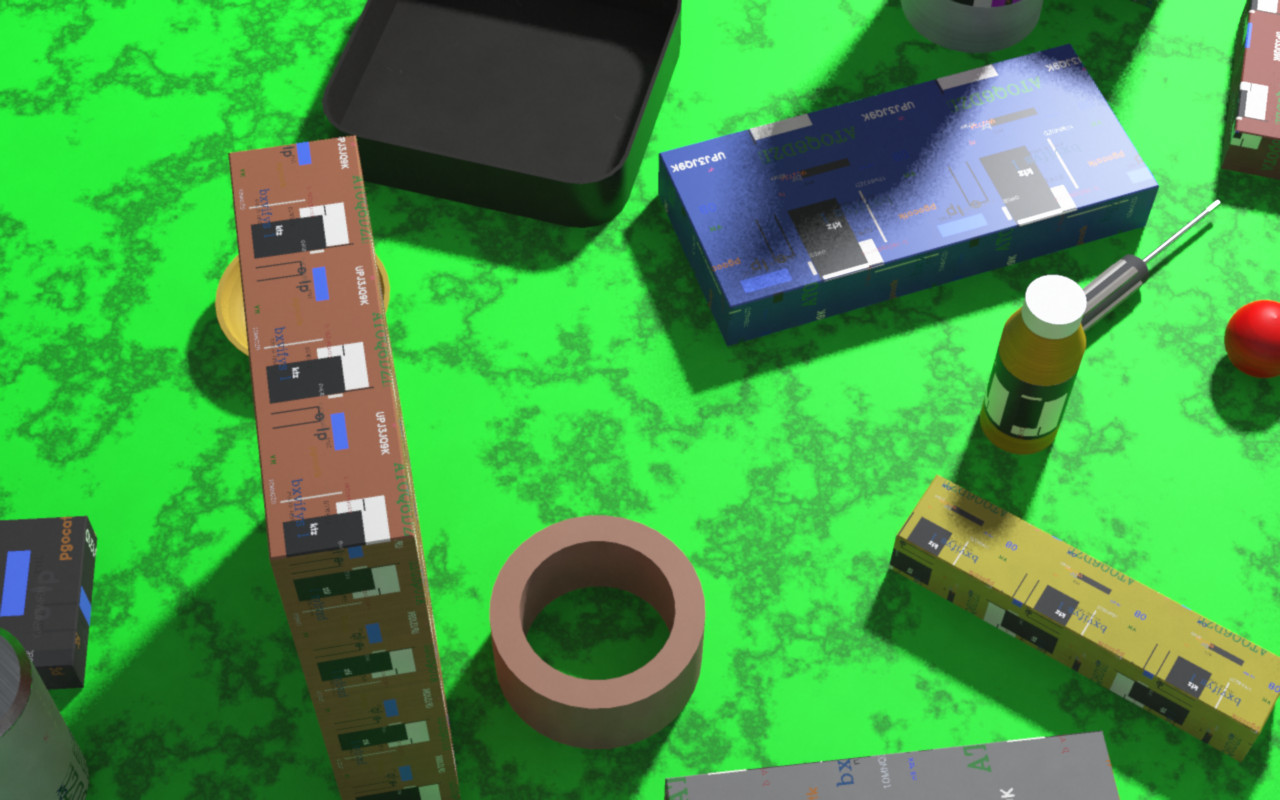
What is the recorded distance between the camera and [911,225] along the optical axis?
1.138 metres

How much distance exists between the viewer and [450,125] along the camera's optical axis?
1.221 meters

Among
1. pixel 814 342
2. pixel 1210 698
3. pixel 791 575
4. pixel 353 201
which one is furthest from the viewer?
pixel 814 342

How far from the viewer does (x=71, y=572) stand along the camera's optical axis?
1.029 m

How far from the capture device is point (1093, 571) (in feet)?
3.354

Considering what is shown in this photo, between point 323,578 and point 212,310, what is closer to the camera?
point 323,578

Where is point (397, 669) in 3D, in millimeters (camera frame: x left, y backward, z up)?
(102, -857, -113)

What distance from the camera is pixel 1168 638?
39.46 inches

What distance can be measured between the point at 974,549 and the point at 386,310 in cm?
34.5

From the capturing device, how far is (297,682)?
1.025 meters

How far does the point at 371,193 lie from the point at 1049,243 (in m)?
0.393

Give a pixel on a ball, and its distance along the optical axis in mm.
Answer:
[1255, 339], 1099 mm

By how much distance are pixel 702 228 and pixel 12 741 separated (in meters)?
0.463

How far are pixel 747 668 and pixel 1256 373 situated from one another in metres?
0.328

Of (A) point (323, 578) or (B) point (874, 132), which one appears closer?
(A) point (323, 578)

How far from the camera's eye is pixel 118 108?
123.0 centimetres

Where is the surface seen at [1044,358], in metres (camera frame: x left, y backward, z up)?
(-0.204, -1.030, 0.021)

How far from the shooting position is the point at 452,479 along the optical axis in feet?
3.576
